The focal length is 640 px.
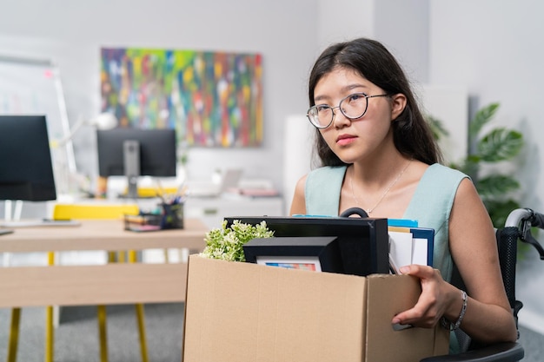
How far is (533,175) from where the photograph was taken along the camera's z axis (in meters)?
3.83

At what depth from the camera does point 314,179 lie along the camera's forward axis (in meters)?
1.60

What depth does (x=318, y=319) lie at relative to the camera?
92 centimetres

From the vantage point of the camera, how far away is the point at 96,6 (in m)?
6.12

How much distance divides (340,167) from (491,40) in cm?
306

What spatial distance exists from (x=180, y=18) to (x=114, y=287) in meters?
4.61

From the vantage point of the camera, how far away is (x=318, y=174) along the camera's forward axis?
1.60 meters

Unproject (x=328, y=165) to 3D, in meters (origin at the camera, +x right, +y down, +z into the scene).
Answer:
(0.14, -0.04, 1.63)

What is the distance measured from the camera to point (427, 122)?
4.92 ft

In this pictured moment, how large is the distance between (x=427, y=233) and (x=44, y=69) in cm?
556

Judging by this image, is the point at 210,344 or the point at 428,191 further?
the point at 428,191

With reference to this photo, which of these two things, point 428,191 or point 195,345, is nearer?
point 195,345

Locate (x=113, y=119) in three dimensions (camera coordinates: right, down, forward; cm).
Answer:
(-139, -54, 564)

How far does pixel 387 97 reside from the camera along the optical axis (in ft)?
4.46

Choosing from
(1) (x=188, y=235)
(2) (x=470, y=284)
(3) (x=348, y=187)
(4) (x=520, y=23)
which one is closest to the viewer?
(2) (x=470, y=284)

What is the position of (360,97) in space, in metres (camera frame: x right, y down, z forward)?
(0.18, -0.17, 1.31)

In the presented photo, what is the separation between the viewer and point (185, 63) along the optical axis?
6289mm

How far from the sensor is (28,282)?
209 centimetres

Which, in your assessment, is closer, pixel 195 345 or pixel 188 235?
pixel 195 345

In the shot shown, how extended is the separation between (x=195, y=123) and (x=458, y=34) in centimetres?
270

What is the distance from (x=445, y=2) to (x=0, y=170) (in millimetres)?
3651

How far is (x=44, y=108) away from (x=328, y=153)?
4866 millimetres

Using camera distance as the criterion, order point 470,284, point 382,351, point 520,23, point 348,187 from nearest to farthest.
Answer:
point 382,351, point 470,284, point 348,187, point 520,23
